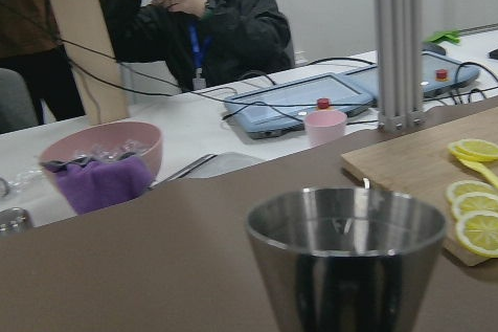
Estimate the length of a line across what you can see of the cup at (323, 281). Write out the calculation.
Physical span ≈ 3.6 cm
Endpoints: (264, 281), (427, 281)
Span in pixels = 427 - 264 = 163 px
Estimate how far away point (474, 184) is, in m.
0.54
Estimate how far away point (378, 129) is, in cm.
73.9
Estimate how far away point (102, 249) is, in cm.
53.3
